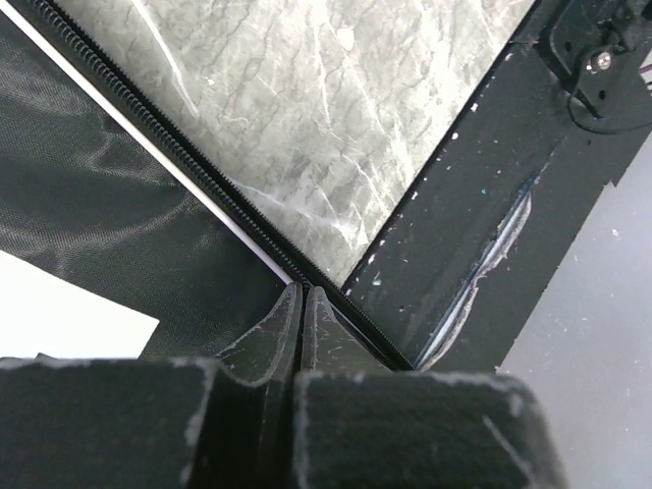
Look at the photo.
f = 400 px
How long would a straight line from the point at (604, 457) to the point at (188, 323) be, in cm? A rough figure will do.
32 centimeters

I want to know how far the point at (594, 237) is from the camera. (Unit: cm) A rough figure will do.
26 centimeters

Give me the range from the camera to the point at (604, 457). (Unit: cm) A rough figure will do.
29 centimeters

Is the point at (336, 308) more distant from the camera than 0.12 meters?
yes

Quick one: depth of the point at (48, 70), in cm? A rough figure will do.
15 centimeters

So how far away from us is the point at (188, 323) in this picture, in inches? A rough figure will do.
7 inches

